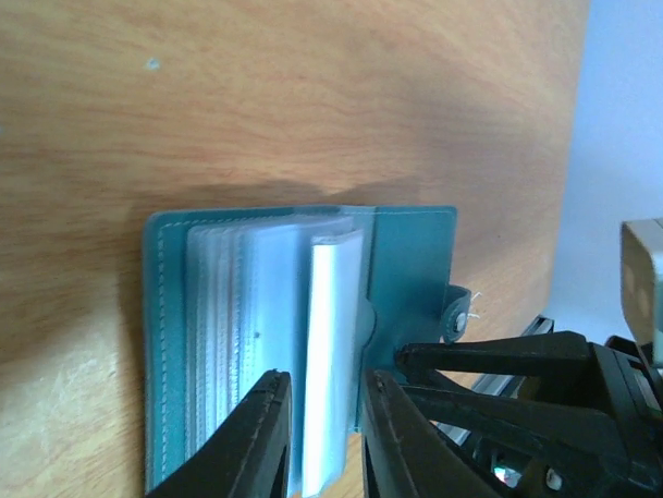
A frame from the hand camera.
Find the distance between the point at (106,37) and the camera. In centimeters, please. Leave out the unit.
9
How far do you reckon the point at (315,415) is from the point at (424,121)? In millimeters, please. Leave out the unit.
161
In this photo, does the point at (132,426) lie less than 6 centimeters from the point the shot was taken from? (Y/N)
N.
